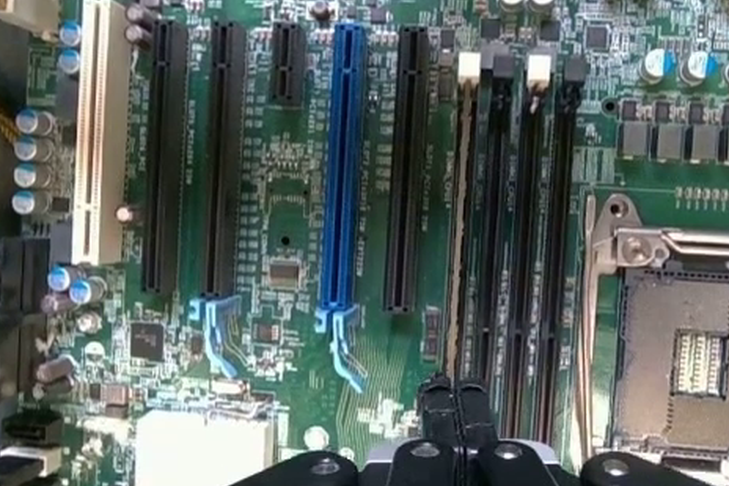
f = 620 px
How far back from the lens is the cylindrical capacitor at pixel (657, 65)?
18.6 centimeters.

